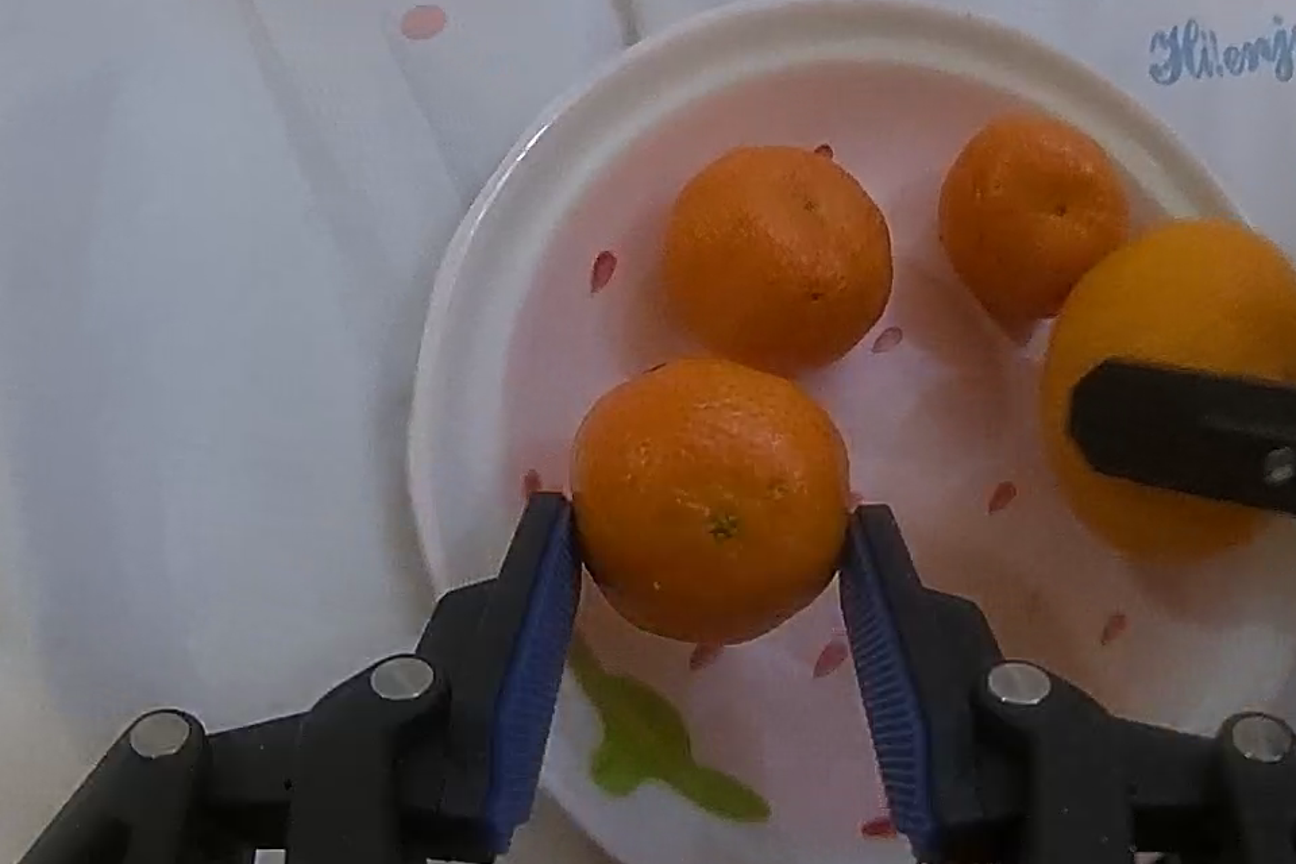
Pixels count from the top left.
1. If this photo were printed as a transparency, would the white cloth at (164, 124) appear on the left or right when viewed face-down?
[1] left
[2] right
[2] right
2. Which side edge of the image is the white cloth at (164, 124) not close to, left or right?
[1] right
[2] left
[1] right
